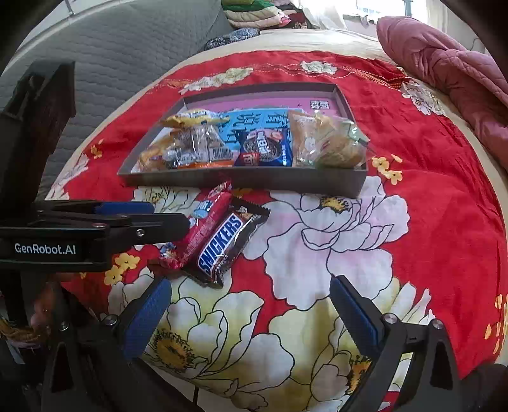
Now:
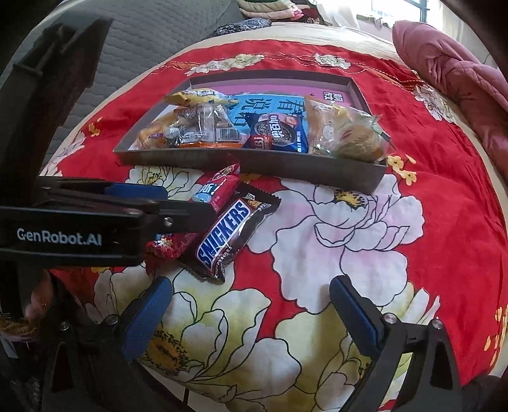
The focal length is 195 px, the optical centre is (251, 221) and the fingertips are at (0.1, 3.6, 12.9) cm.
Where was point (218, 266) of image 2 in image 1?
[216, 272]
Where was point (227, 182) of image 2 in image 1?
[221, 198]
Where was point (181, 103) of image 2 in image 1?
[176, 126]
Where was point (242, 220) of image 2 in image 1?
[236, 231]
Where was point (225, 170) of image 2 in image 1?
[218, 187]
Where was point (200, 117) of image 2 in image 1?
[194, 139]
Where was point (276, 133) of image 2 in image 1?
[263, 149]
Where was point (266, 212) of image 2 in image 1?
[257, 222]
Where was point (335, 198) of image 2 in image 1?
[321, 204]
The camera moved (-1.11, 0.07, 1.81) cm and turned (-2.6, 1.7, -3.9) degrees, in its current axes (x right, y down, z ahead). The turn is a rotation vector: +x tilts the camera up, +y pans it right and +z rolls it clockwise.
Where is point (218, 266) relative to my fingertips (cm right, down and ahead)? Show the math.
Match in image 1: (216, 272)
Lens distortion: too large to triangulate
Depth ≈ 12.7 cm
Right of the camera = (x − centre x) × depth / focal length = (218 − 251) × 12.7 / 195 = -2.1 cm
Down from the camera = (y − centre y) × depth / focal length = (266 − 221) × 12.7 / 195 = 2.9 cm
Offset = (right, down, depth) − fingertips = (-2.1, 2.9, 12.7) − (0.1, 3.6, 12.9) = (-2.2, -0.7, -0.2) cm
Is that point where the fingertips would close? maybe
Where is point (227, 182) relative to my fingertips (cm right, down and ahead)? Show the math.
Match in image 1: (221, 198)
Lens distortion: small
Corrected for the turn = (221, 198) rotated by (2.6, -1.7, 3.9) degrees = (217, 187)
Shift in x = 217 − 227 = -10 px
Pixels from centre = 217 − 251 = -34 px
Depth = (focal length × move right − pixels from centre × move ahead) / shift = (195 × (-1.11) − (-34) × 1.81) / (-10) = (-216.45 − (-61.54)) / (-10) = -154.91 / (-10) = 15.5 cm
Right of the camera = (x − centre x) × depth / focal length = (227 − 251) × 15.5 / 195 = -1.9 cm
Down from the camera = (y − centre y) × depth / focal length = (182 − 221) × 15.5 / 195 = -3.1 cm
Offset = (right, down, depth) − fingertips = (-1.9, -3.1, 15.5) − (0.1, 3.6, 12.9) = (-2.0, -6.7, 2.6) cm
Is that point where the fingertips would close? no
